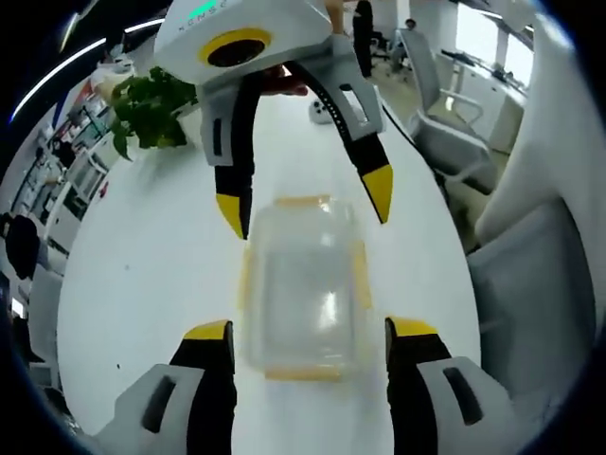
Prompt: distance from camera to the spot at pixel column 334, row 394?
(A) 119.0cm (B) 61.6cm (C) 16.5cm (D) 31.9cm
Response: C

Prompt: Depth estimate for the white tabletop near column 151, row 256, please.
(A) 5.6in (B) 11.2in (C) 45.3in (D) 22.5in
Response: B

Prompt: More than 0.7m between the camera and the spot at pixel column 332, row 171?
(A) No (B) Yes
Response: A

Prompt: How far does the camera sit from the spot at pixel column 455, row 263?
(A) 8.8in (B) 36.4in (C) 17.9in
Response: A

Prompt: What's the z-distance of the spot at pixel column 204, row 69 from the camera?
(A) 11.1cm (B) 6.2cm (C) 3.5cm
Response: B

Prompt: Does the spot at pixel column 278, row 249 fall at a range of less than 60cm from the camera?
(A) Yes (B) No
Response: A

